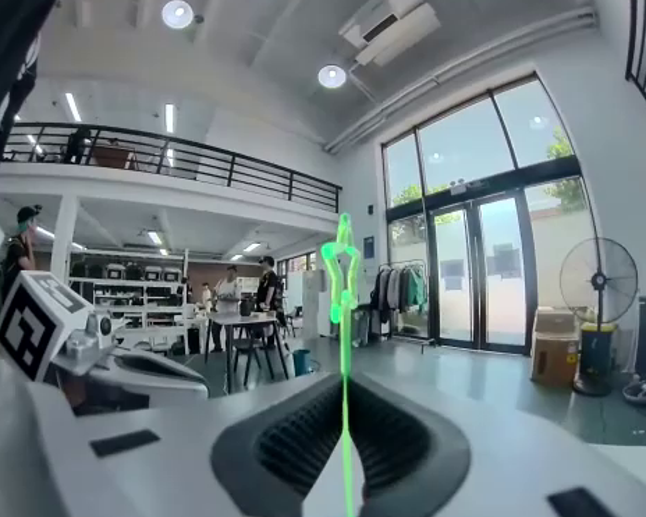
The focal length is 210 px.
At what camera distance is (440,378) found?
2.055 meters

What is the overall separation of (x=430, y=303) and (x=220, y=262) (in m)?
7.390

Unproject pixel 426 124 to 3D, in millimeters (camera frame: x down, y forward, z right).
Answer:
(-2949, 3810, 2186)

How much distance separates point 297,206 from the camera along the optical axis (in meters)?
4.376

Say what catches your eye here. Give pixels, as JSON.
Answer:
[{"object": "thin green star stick", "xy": [348, 443]}]

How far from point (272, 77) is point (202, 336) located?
6.137 m

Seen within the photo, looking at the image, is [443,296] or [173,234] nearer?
[443,296]

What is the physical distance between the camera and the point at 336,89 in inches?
179.46

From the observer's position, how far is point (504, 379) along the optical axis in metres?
1.668

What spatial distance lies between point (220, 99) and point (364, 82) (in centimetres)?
334.7

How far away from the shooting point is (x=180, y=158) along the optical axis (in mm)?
3555

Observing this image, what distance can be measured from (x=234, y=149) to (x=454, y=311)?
536.9 centimetres

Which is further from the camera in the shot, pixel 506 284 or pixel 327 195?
pixel 327 195

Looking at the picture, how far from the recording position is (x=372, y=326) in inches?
158.73

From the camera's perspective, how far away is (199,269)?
293.99 inches

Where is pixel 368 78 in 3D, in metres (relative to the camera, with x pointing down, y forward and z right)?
(-4.249, 4.017, 0.957)

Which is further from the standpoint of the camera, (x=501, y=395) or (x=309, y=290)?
(x=309, y=290)

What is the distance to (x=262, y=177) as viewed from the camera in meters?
4.324
